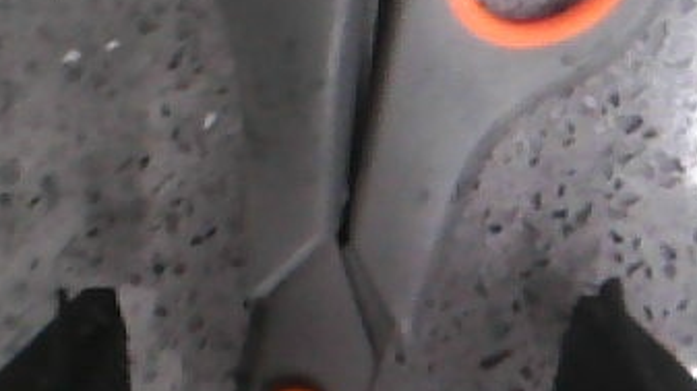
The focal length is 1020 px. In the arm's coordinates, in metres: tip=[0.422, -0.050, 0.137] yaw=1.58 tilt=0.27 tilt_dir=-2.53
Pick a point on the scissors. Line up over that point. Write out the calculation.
Scissors: pixel (346, 100)
Spot straight below the gripper: (353, 336)
Gap right in the image ≈ -0.002 m
Gap up in the image ≈ 0.030 m
Image right, in the arm's axes = (cos(yaw), sin(yaw)) = (cos(1.58), sin(1.58)) = (-0.009, 1.000)
Image up, in the arm's axes = (-sin(yaw), cos(yaw)) = (-1.000, -0.009)
Move = gap right × image right + gap up × image up = -0.002 × (-0.009, 1.000) + 0.030 × (-1.000, -0.009) = (-0.030, -0.002) m
Goal = tip + move = (0.422, -0.050) + (-0.030, -0.002) = (0.392, -0.052) m
Length of the move = √((-0.030)² + (-0.002)²) = 0.030 m
Lined up before moving (within 0.02 m)? 0.030 ≥ 0.02, so no
